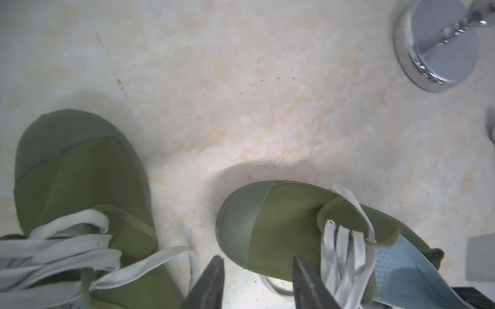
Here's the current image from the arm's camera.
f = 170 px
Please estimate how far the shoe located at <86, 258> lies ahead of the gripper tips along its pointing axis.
0.4 inches
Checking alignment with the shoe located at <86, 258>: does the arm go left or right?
left
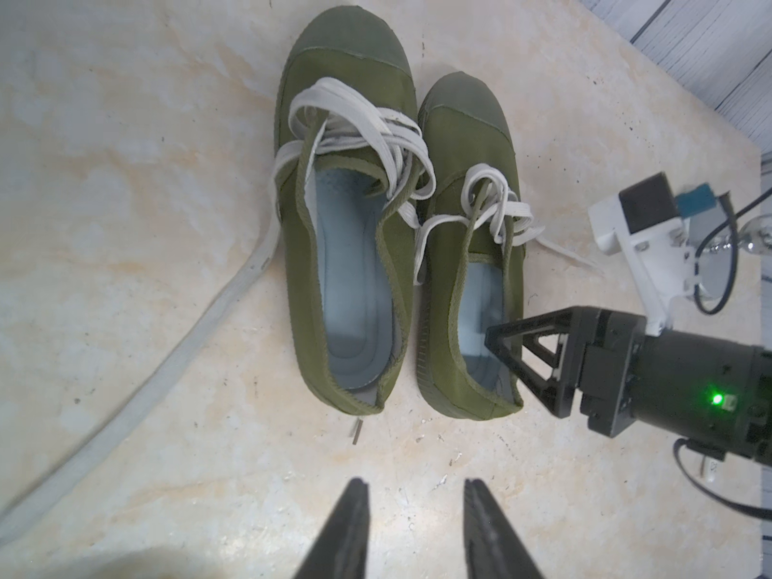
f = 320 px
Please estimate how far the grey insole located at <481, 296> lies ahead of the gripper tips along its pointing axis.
6.6 inches
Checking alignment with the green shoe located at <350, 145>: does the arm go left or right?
left
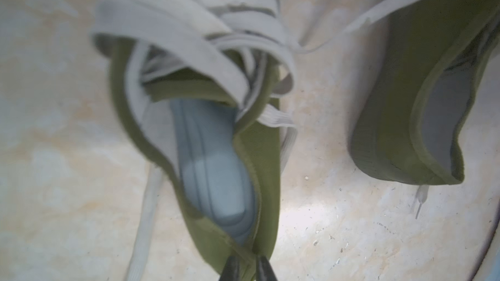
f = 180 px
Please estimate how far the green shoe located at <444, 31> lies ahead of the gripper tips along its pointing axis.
3.1 inches
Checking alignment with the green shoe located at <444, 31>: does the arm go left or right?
right
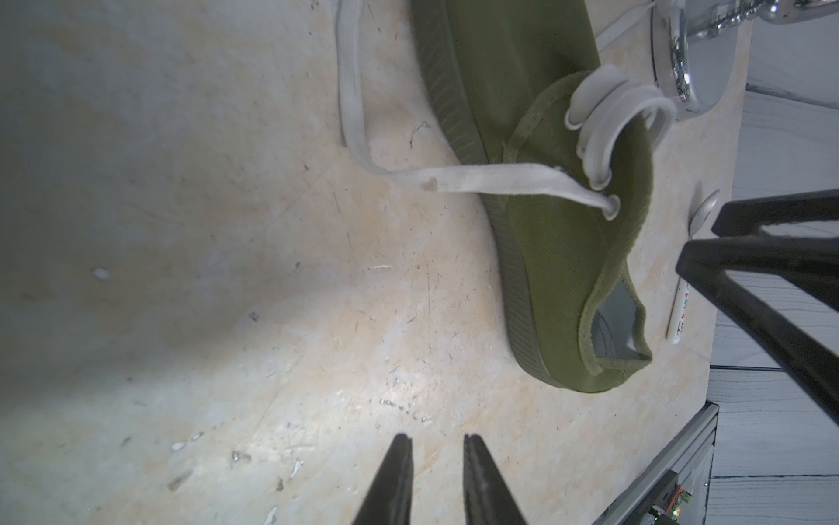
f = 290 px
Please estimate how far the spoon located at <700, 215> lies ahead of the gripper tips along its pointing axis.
11.5 inches
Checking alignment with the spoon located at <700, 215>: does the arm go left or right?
right
